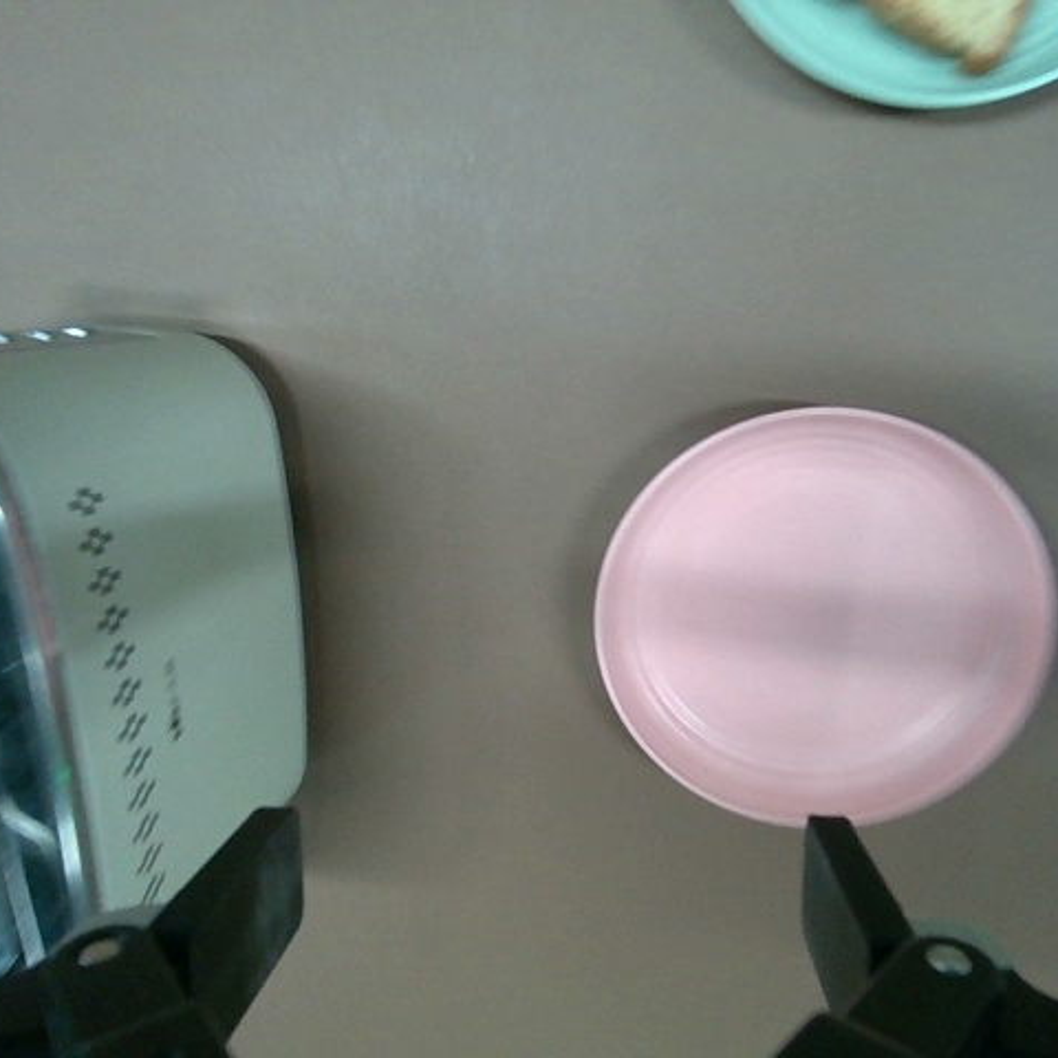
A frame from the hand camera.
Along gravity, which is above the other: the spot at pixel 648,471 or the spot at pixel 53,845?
spot at pixel 53,845
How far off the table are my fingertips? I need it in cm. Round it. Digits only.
24
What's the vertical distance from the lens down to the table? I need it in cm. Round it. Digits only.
38
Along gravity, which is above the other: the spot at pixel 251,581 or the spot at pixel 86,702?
spot at pixel 86,702
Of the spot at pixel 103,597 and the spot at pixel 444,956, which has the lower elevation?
spot at pixel 444,956
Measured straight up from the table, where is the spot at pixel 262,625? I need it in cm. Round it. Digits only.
5
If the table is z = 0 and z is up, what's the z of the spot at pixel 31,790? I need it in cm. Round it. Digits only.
18
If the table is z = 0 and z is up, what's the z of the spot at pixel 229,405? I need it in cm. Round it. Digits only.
5
